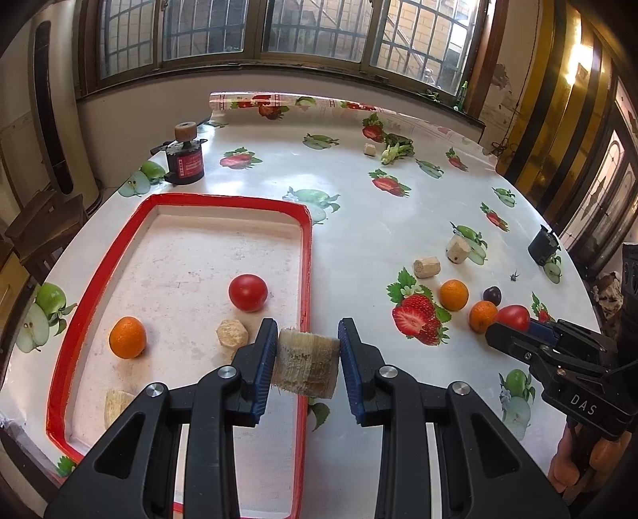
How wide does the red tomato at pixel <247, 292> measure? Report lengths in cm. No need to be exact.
Just about 3 centimetres.

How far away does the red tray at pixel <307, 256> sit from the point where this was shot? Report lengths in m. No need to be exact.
Around 0.23 metres.

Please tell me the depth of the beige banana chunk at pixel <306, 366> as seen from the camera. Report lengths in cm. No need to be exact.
Its depth is about 10 centimetres.

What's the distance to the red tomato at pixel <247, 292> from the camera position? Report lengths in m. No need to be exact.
0.19 metres from the camera.

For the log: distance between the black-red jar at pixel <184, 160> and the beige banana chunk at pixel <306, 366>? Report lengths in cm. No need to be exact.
Close to 33 centimetres.

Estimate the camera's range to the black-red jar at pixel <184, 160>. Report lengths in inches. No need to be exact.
12 inches from the camera.

